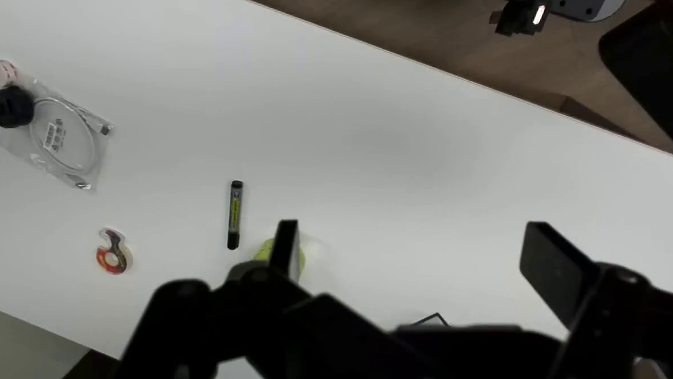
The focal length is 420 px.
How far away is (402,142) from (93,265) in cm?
65.3

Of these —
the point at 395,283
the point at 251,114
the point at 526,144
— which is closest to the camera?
the point at 526,144

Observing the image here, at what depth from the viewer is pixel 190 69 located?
628 mm

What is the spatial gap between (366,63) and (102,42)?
0.41 meters

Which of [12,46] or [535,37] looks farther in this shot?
[535,37]

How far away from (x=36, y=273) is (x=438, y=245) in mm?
813

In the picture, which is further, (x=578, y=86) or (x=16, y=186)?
(x=578, y=86)

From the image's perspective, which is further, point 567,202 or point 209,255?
point 209,255

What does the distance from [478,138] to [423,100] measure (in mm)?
95

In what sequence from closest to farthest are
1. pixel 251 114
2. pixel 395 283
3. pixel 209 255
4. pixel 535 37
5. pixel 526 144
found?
pixel 526 144, pixel 251 114, pixel 395 283, pixel 209 255, pixel 535 37

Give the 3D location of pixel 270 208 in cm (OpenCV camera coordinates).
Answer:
(-11.0, 3.1, 69.6)

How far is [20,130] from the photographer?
728mm

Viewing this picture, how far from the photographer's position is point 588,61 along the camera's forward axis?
1.29 meters

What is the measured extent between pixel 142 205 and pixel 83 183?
4.49 inches

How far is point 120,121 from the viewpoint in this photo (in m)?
0.68

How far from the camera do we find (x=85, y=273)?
83.6cm

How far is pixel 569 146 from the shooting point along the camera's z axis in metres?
0.57

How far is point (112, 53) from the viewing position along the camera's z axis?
2.103ft

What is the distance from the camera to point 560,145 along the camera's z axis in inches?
22.61

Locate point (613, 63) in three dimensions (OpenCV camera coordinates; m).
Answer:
(0.153, -0.069, 0.230)

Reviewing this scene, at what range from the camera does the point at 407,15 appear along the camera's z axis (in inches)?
52.22

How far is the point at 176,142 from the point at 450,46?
994 mm

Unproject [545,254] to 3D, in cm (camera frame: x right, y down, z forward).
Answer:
(7.2, 2.2, 14.3)
